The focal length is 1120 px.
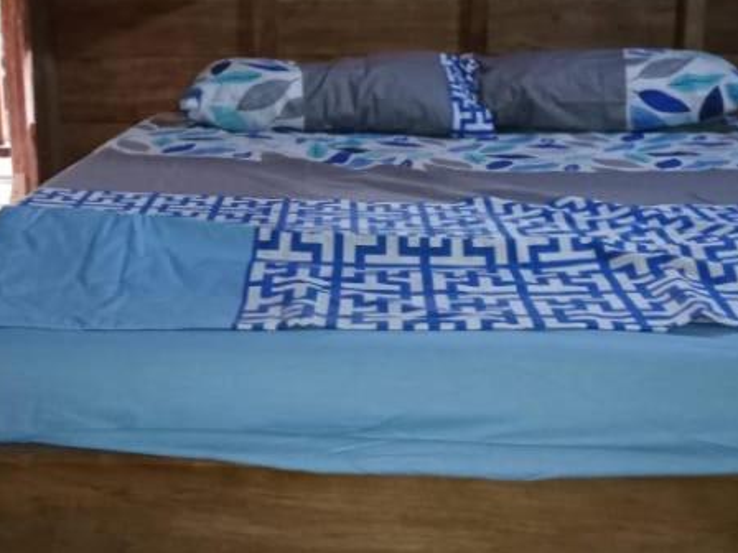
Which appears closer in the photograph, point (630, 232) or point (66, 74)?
point (630, 232)

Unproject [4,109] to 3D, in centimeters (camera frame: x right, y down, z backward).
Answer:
(-183, -84, -549)

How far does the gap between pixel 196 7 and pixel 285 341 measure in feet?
7.28

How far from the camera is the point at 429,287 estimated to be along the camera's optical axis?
135 cm

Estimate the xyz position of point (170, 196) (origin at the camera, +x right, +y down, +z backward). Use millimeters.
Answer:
(-336, -136, -1876)

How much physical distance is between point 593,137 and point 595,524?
1.46 m

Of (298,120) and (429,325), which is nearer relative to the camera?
(429,325)

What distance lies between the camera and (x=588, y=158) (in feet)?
7.37

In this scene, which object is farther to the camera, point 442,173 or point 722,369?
point 442,173

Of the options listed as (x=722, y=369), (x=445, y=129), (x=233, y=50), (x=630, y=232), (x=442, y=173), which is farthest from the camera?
(x=233, y=50)

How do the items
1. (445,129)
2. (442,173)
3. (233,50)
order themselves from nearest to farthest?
1. (442,173)
2. (445,129)
3. (233,50)

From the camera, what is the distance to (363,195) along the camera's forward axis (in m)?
1.91

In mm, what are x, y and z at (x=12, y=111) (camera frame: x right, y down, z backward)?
(-1557, -723, -4787)

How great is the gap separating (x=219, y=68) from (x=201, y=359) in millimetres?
1685

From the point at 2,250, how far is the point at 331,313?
0.47 meters

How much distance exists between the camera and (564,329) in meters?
1.22

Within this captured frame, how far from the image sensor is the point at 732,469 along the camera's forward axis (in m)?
1.19

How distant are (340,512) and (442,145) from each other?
4.37 feet

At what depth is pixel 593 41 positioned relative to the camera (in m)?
3.17

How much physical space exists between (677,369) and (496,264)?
33cm

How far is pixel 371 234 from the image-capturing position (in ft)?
5.08

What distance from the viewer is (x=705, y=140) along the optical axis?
247cm

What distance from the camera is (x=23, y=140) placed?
15.7 feet
